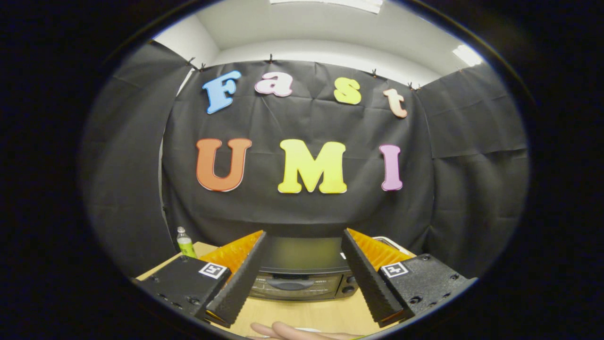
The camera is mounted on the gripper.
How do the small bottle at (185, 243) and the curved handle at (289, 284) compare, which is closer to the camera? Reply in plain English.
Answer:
Weighing the small bottle at (185, 243) against the curved handle at (289, 284) for camera distance, the nearer is the curved handle.
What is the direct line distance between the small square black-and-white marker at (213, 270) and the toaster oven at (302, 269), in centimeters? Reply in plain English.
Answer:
In the real scene, the small square black-and-white marker at (213, 270) and the toaster oven at (302, 269) are separated by 31.6 cm, point to point.
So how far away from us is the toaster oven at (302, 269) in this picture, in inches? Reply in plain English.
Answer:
From where the picture was taken, the toaster oven at (302, 269) is about 12.0 in away.
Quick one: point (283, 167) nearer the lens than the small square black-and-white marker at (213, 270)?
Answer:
no
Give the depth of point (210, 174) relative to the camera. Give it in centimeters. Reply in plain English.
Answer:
The camera sees point (210, 174) at a depth of 66.3 cm.
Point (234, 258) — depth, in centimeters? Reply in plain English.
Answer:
Point (234, 258) lies at roughly 8.6 cm from the camera.
